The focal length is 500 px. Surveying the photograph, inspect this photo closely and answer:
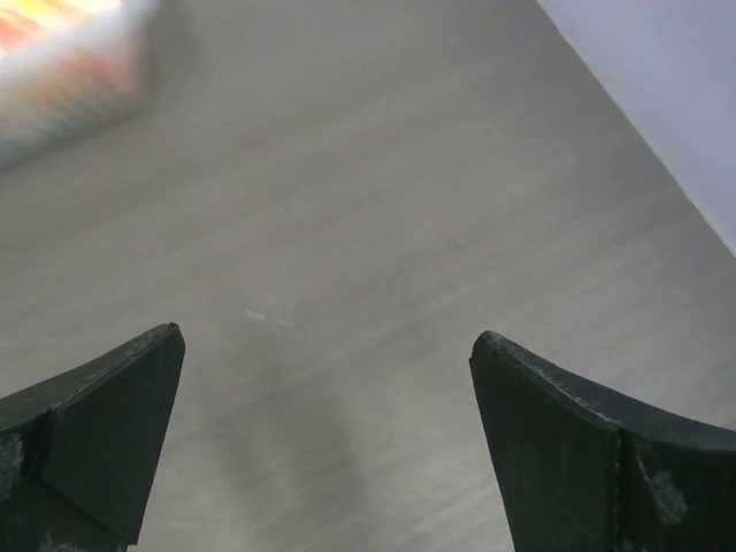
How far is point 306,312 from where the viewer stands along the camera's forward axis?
0.301m

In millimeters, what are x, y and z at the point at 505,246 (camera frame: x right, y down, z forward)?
(88, -19, 326)

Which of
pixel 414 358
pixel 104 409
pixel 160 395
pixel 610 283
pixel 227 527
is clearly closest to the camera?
pixel 104 409

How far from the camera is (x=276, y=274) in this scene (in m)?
0.307

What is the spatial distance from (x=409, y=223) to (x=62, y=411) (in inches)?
10.32

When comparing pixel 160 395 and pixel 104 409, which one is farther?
pixel 160 395

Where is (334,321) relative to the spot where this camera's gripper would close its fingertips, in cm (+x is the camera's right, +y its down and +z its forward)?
(-0.8, 0.8, 15.3)

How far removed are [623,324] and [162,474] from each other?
286mm

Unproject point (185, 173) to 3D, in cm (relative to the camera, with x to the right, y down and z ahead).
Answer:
(-12.2, -6.9, 32.5)

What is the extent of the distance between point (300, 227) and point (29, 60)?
17.4 cm

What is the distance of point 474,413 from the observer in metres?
0.291

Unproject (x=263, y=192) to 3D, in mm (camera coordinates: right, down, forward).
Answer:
(-69, -55, 325)

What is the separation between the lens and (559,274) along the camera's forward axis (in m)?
0.323

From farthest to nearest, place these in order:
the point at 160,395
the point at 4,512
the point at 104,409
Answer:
the point at 160,395 → the point at 104,409 → the point at 4,512

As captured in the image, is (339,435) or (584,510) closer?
(584,510)

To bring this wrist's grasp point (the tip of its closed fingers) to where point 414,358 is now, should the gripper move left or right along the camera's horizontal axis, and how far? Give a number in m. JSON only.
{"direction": "right", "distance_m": 0.040}

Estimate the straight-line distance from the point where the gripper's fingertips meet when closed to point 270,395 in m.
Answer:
0.150

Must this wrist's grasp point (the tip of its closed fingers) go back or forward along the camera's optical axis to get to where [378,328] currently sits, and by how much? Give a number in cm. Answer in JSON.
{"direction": "forward", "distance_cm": 15.3}

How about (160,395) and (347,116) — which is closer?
(160,395)

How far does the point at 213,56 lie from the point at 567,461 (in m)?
0.359

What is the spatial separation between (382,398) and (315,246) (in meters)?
0.102

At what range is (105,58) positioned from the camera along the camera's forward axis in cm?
28.5

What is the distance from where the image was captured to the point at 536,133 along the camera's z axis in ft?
1.167

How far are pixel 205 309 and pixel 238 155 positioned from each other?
0.108 meters

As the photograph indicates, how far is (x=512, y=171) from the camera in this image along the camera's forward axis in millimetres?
344

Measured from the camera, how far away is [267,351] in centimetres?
29.2

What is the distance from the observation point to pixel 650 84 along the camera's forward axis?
36.9 centimetres
